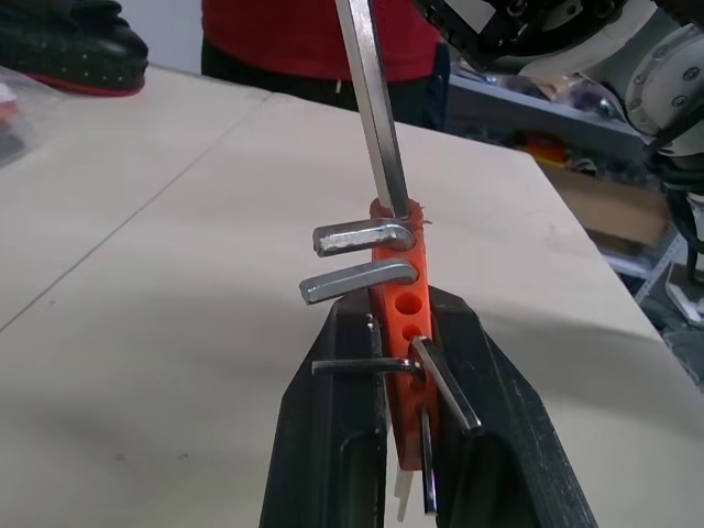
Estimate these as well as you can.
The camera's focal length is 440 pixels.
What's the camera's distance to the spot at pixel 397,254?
About 76 millimeters.
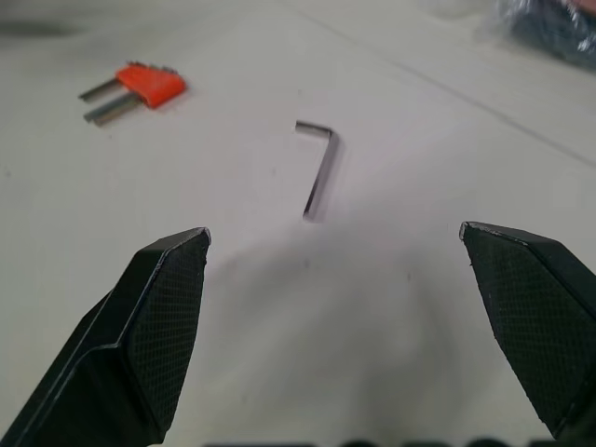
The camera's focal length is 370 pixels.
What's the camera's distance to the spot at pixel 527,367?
About 74 millimeters.
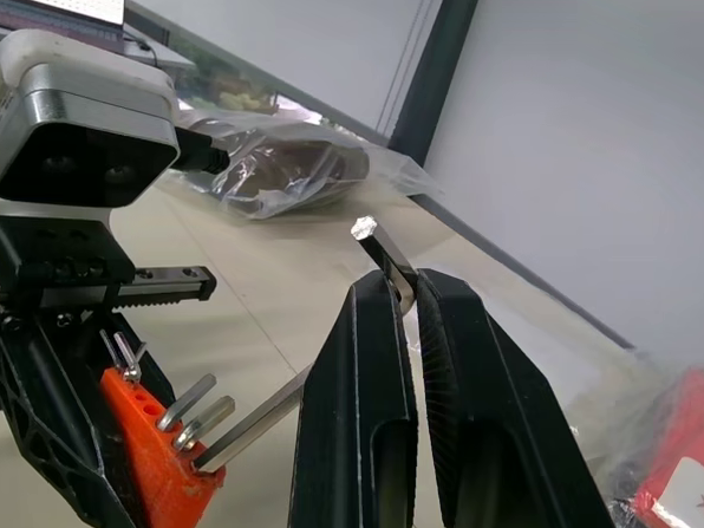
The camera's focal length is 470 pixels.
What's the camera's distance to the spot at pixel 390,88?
About 830 millimeters.
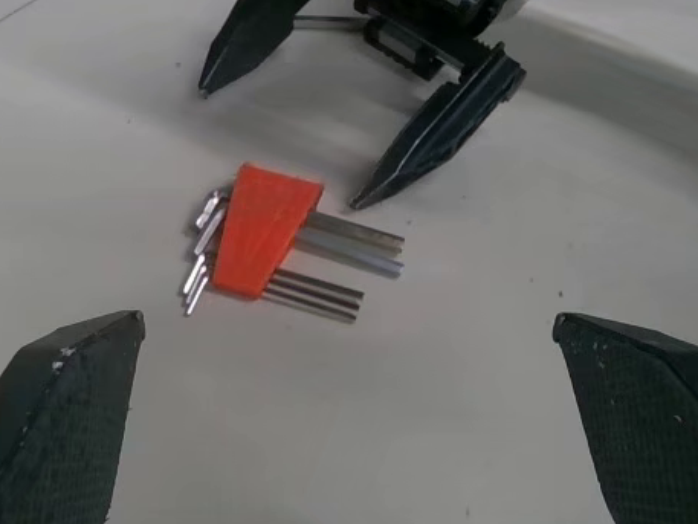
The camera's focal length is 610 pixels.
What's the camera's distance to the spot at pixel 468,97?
About 209 millimeters.
